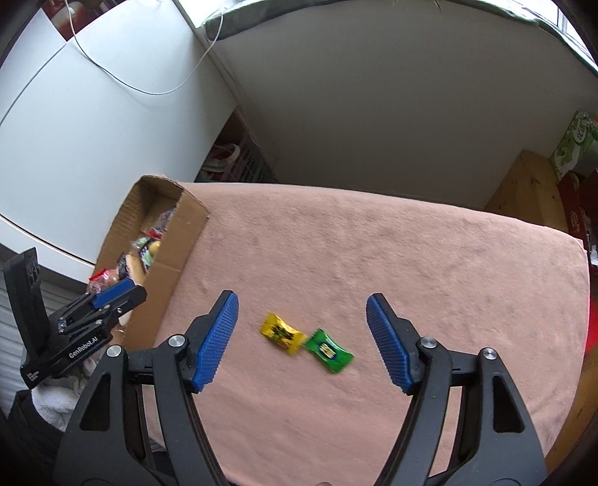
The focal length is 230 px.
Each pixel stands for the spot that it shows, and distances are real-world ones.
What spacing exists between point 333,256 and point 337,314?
0.062 metres

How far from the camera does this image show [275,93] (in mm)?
595

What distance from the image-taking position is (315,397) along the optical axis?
0.193 metres

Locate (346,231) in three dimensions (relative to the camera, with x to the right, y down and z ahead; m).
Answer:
(0.051, -0.006, 0.252)

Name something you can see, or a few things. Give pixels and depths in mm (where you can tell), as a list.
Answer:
- basket (239,160): 780 mm
- yellow candy (280,332): 221 mm
- pink cloth (411,261): 219 mm
- wooden cabinet (527,190)
- open cardboard box (186,228): 283 mm
- green candy (329,350): 205 mm

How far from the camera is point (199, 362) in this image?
6.6 cm

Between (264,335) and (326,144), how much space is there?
70.2cm

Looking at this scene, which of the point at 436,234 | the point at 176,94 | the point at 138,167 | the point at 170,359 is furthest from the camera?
the point at 176,94

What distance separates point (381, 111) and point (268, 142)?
451 mm

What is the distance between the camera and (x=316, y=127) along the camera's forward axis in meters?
0.700

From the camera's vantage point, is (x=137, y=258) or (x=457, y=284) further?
(x=137, y=258)

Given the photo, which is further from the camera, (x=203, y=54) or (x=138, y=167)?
(x=203, y=54)

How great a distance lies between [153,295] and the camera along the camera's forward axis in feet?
0.823

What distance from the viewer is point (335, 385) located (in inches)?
7.64

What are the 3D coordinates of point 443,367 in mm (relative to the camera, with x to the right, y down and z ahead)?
(48, 44, 57)

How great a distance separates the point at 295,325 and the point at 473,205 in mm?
986

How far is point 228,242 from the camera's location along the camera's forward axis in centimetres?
29.1

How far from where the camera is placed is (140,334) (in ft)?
0.777
